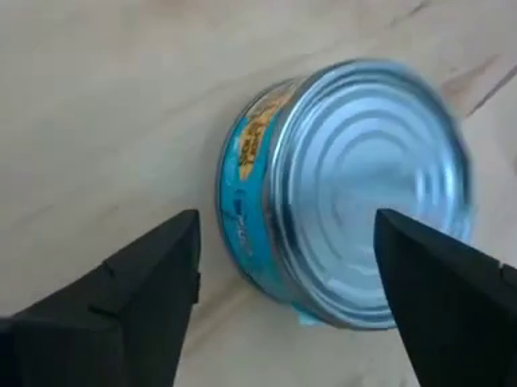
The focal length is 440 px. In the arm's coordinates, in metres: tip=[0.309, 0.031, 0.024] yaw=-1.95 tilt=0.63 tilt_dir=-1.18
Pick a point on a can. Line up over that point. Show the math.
Can: pixel (357, 194)
Spot straight below the gripper: (281, 223)
Gap right in the picture ≈ 0.026 m
Gap up in the picture ≈ 0.007 m
Picture right, in the arm's axes = (cos(yaw), sin(yaw)) = (cos(-1.95), sin(-1.95)) = (-0.370, -0.929)
Picture up, in the arm's axes = (-sin(yaw), cos(yaw)) = (0.929, -0.370)
Move = gap right × picture right + gap up × picture up = 0.026 × (-0.370, -0.929) + 0.007 × (0.929, -0.370) = (-0.003, -0.027) m
Goal = tip + move = (0.309, 0.031) + (-0.003, -0.027) = (0.306, 0.004) m
Length of the move = √((-0.003)² + (-0.027)²) = 0.027 m
Lined up to begin with (within 0.02 m)? 0.027 ≥ 0.02, so no
